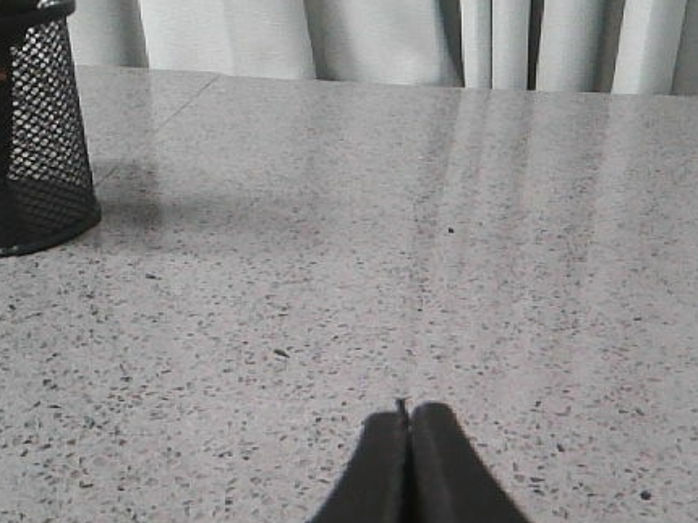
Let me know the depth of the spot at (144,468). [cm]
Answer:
23.0 centimetres.
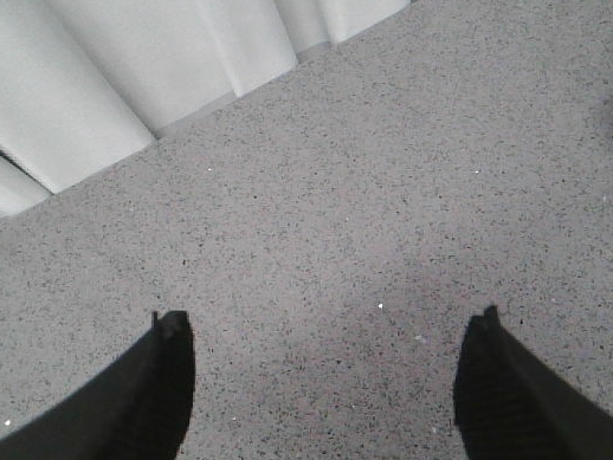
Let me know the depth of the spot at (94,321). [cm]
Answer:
48.9 centimetres.
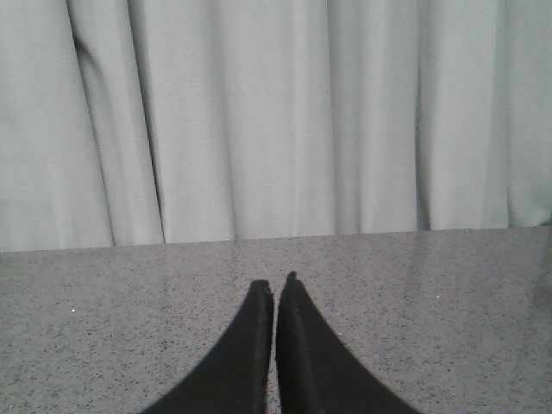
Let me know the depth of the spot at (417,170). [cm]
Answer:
68.5 centimetres.
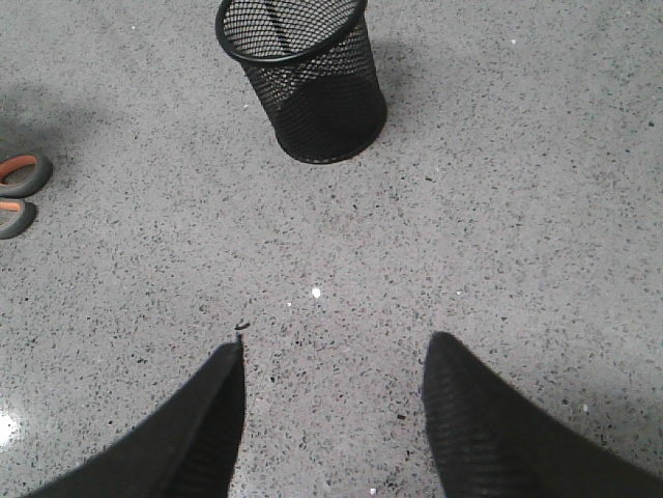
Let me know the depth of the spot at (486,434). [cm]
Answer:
7.6 centimetres.
